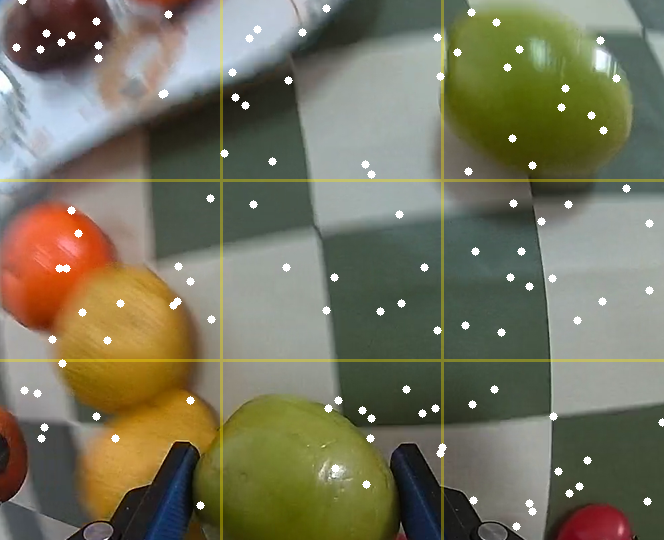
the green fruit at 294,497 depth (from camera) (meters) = 0.081
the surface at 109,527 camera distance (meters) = 0.062
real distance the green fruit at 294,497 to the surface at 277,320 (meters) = 0.088
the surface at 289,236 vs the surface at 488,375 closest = surface at 488,375
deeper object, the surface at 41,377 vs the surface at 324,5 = surface at 41,377
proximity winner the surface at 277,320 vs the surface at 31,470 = surface at 277,320
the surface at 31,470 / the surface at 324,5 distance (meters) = 0.329
